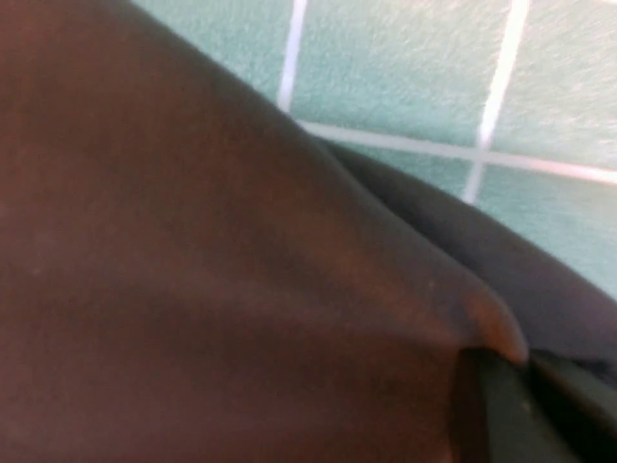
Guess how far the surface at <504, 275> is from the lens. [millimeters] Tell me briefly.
The distance from the camera to the surface at <504, 275> is 131 mm.

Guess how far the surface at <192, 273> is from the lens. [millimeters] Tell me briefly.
The distance from the camera to the surface at <192, 273> is 130 mm.

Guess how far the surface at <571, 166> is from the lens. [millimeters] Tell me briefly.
The distance from the camera to the surface at <571, 166> is 139 mm.

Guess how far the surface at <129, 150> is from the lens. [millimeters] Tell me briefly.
The distance from the camera to the surface at <129, 150> is 126 mm.

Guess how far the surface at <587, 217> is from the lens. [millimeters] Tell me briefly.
The distance from the camera to the surface at <587, 217> is 142 mm.

